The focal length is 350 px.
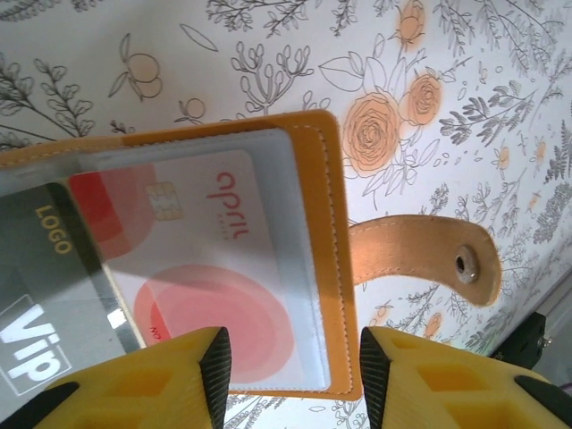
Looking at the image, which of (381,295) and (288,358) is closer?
(288,358)

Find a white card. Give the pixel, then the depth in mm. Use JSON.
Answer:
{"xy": [223, 276], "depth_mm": 103}

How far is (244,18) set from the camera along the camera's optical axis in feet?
0.405

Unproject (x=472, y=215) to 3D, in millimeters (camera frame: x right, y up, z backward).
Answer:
(130, -1, -246)

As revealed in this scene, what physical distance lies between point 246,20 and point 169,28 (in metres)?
0.028

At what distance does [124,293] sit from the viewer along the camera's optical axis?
11.2 centimetres

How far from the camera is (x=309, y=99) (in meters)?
0.147

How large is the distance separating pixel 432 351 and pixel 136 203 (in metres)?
0.082

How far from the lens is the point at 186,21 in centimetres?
11.4

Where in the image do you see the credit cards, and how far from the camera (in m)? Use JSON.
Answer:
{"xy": [161, 205], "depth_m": 0.094}

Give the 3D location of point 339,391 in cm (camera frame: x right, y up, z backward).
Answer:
(1.8, -6.3, -12.3)

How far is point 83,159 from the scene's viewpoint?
9.1 centimetres

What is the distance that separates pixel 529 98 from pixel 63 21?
0.283 meters

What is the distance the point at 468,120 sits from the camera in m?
0.214

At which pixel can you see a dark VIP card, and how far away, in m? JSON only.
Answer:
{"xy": [40, 304], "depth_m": 0.100}

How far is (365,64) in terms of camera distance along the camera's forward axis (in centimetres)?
15.9

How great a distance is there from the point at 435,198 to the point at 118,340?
187 millimetres

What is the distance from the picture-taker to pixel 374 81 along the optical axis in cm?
16.5

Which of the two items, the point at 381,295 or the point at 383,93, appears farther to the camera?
the point at 381,295

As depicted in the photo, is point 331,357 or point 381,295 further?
point 381,295
